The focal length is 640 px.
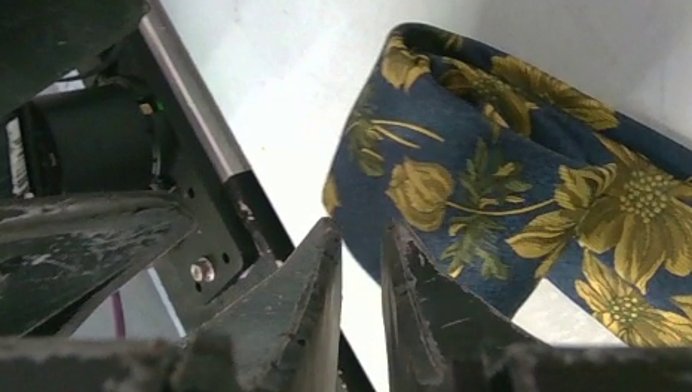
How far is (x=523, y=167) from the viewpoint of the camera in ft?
0.47

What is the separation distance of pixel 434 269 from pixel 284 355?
0.04 m

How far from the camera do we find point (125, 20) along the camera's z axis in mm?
201

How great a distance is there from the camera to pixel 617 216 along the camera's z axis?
179mm

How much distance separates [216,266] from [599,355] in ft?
1.06

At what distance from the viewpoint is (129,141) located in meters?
0.33

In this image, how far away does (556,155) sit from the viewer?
0.14 m

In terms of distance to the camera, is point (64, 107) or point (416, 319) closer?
point (416, 319)

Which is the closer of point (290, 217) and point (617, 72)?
point (617, 72)

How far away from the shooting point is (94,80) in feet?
1.25

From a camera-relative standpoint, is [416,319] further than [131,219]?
No

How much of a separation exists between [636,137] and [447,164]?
63mm

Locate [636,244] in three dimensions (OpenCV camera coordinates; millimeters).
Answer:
(80, 13, 174)

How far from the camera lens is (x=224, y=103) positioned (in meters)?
0.32

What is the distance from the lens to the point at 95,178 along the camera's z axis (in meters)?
0.32

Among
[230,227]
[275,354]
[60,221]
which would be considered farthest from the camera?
[230,227]

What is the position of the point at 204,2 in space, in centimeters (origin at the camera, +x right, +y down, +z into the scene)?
(-6.9, -9.5, 30.9)

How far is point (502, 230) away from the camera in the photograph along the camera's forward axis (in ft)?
0.48

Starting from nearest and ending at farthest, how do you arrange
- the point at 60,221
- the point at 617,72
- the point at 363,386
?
the point at 60,221 < the point at 617,72 < the point at 363,386

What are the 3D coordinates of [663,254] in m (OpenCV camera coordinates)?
(0.085, 0.016, 0.169)

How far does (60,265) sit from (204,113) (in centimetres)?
20.6

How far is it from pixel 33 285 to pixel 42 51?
0.09 m

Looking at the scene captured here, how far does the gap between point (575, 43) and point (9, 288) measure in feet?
0.53
